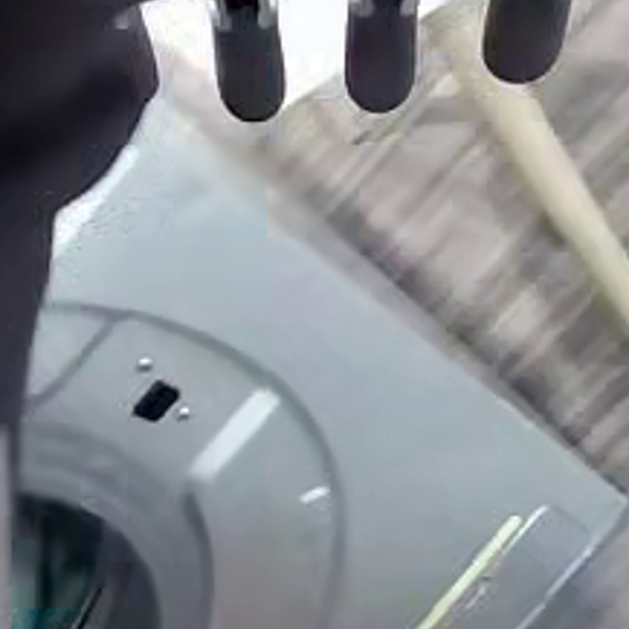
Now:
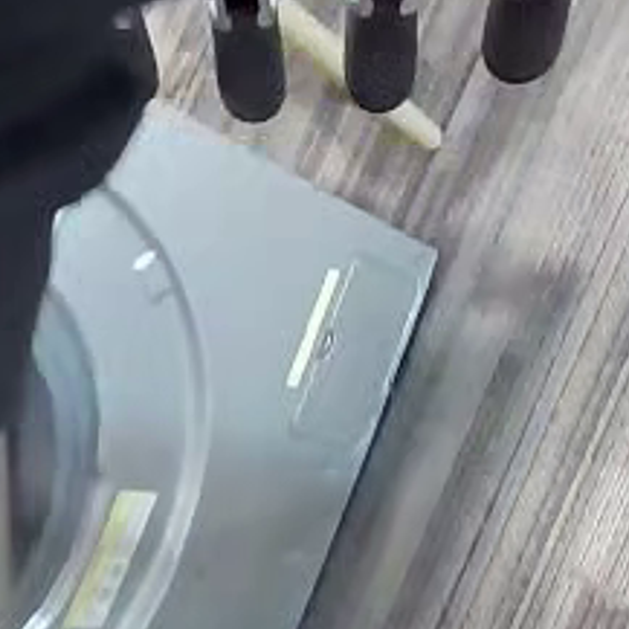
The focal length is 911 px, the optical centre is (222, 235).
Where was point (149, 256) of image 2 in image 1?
[316, 493]
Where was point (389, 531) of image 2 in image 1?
out of view
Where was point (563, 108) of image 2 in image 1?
out of view
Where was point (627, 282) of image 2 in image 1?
out of view
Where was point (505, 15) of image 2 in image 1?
on the gripper
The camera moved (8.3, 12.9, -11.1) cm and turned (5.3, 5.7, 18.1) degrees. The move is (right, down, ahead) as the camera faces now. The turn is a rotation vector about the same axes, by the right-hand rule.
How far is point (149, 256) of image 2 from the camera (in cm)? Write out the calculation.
Same point in image 1: (316, 493)
Lens distortion: small
Without the rotation = (316, 493) rotated by (-5.3, -5.7, -18.1) degrees = (318, 553)
Shift in y = 553 - 256 = 297 px
Pixels from centre = 553 - 235 = 318 px
Depth = (focal length * move down - pixels from centre * move ahead) / shift = (911 * 12.9 - 318 * (-11.1)) / 297 = (11751.9 - (-3529.8)) / 297 = 15281.7 / 297 = 51.5 cm
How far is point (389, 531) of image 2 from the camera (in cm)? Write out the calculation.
Same point in image 1: out of view, so can't triangulate
Estimated depth ~ 68.0 cm
